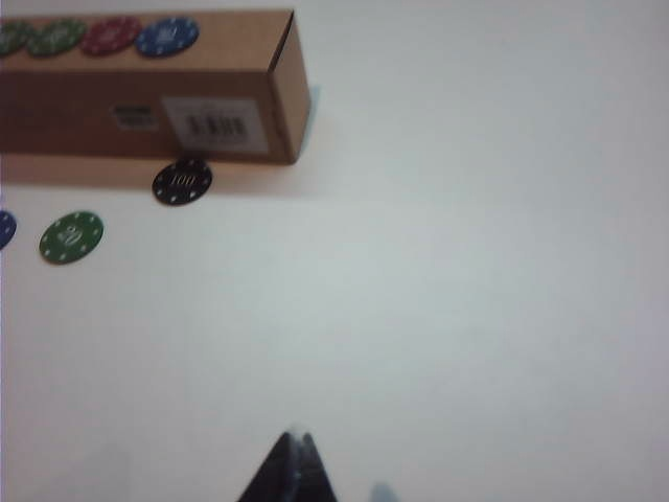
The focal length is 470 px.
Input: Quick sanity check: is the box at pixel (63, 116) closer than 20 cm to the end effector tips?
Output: no
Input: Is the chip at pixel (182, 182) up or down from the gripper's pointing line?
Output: The gripper should go down.
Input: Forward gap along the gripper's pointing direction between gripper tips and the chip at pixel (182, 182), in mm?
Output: 225 mm ahead.
